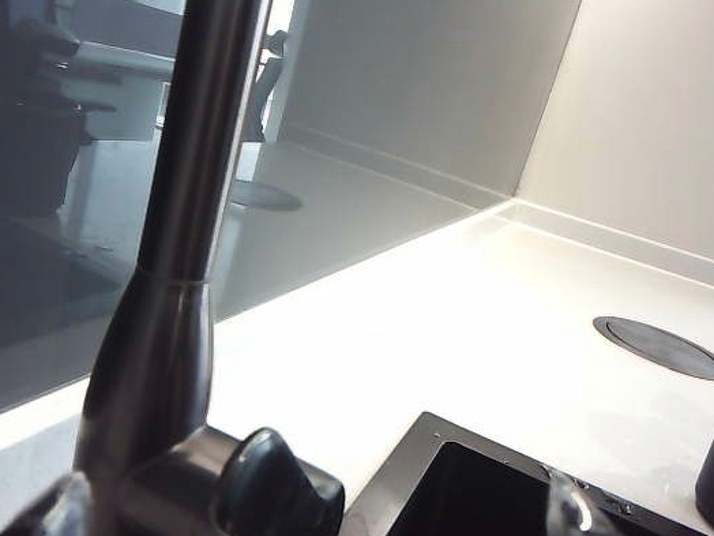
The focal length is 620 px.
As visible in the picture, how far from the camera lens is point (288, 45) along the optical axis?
15.25 inches

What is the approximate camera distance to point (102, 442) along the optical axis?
0.203 meters

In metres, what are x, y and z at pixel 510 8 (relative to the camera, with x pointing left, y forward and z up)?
(-0.206, 0.819, 0.348)

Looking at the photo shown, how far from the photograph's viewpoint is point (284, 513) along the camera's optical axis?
0.582 feet

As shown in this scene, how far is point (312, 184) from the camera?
0.484 metres

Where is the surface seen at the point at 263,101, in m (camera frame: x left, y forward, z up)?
(0.058, 0.384, 0.104)

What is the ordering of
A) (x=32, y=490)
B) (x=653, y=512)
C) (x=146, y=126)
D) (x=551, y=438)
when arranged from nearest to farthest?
(x=32, y=490) < (x=146, y=126) < (x=653, y=512) < (x=551, y=438)

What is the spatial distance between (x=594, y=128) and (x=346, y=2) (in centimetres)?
100.7

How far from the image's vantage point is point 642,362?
0.706 metres

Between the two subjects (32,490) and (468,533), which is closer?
(32,490)

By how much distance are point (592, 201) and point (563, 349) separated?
2.418 feet

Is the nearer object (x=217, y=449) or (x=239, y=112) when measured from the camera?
(x=239, y=112)

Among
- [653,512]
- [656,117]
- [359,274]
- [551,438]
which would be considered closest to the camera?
[653,512]

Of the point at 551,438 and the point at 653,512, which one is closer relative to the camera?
the point at 653,512

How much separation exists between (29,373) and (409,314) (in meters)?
0.440

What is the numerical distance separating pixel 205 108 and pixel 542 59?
107.1 centimetres

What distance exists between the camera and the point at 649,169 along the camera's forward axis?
126.3cm

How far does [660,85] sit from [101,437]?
131.0 centimetres

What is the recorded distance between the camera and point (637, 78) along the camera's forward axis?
124.5 cm

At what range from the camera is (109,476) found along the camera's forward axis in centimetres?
20.4

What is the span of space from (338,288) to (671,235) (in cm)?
98.7

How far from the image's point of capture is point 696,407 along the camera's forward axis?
2.012 ft

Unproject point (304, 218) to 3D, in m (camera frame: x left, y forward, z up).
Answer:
(0.042, 0.490, 0.039)
